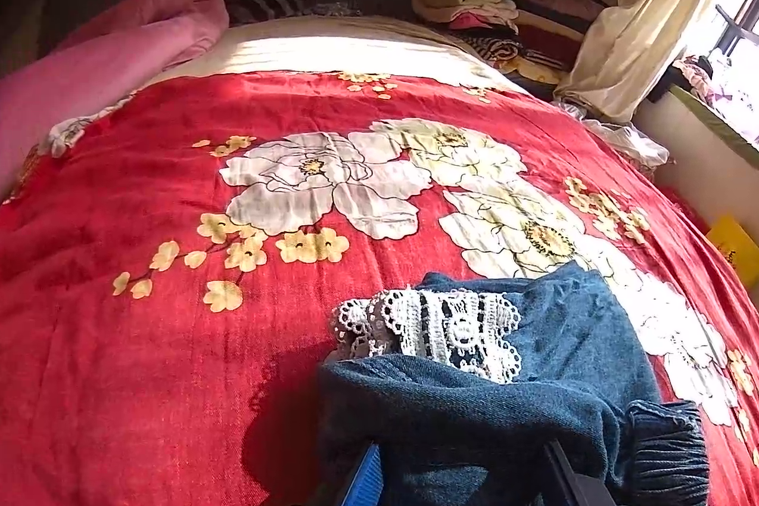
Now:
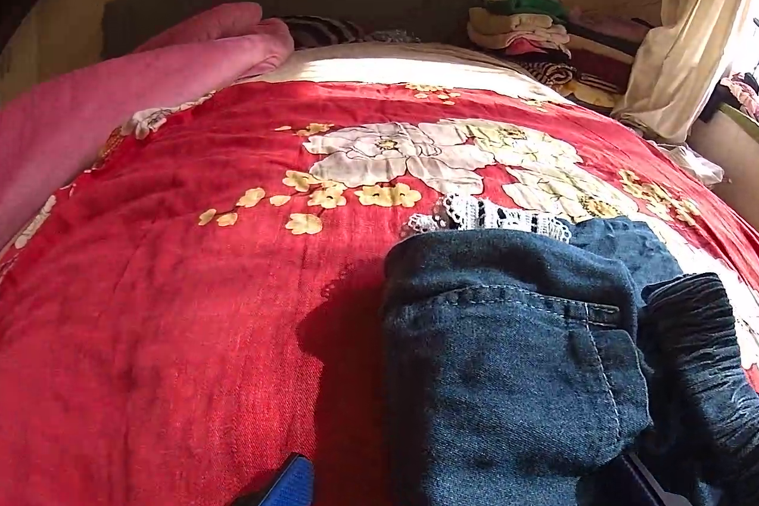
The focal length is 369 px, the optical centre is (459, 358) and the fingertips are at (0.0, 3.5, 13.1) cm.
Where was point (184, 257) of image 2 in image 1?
[103, 343]
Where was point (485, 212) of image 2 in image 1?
[429, 313]
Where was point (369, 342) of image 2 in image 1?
[309, 462]
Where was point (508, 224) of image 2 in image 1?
[455, 326]
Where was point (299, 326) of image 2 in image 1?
[234, 443]
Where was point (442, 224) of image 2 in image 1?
[378, 327]
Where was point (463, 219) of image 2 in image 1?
[405, 327]
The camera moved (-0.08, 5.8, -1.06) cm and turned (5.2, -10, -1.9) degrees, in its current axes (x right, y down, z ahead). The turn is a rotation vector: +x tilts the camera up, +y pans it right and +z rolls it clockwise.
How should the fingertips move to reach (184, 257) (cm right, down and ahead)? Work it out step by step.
Match in image 1: (103, 343)
Lens distortion: too large to triangulate
Estimated depth ≈ 16.3 cm
Right of the camera ≈ -15.9 cm
Down from the camera ≈ -5.8 cm
Offset = (right, down, depth) − fingertips = (-15.9, -5.8, 16.3) − (0.0, 3.5, 13.1) = (-15.9, -9.3, 3.2) cm
Is that point where the fingertips would close? no
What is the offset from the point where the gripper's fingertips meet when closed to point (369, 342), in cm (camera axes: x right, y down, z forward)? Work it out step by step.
Match in image 1: (309, 462)
Lens distortion: noticeable, but triangulation still works here
With the camera's turn undone = (309, 462) rotated by (-5.2, 10, 1.9) degrees = (373, 489)
Shift in y = 489 − 342 = 147 px
Pixels from centre = 489 − 358 = 131 px
Depth = (focal length × move down − pixels from centre × move ahead) / shift = (369 × 5.8 − 131 × (-1.06)) / 147 = (2140.2 − (-138.86)) / 147 = 2279.06 / 147 = 15.5 cm
Right of the camera = (x − centre x) × depth / focal length = (369 − 459) × 15.5 / 369 = -3.8 cm
Down from the camera = (y − centre y) × depth / focal length = (342 − 358) × 15.5 / 369 = -0.7 cm
Offset = (right, down, depth) − fingertips = (-3.8, -0.7, 15.5) − (0.0, 3.5, 13.1) = (-3.8, -4.2, 2.4) cm
Is that point where the fingertips would close? no
